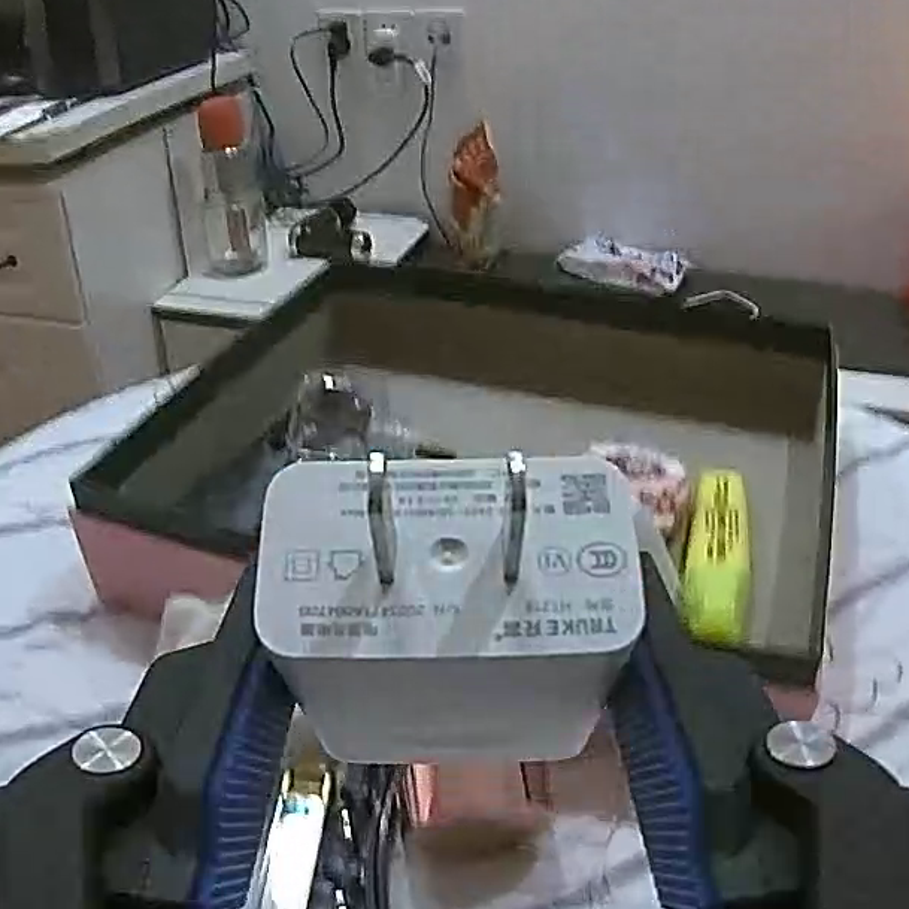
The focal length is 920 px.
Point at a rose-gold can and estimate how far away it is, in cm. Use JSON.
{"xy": [476, 793], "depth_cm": 22.7}
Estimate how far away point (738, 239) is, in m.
1.358
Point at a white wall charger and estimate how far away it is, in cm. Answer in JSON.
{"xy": [448, 591], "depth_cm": 9.7}
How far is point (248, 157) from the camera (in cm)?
127.6
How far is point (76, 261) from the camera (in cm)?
110.1
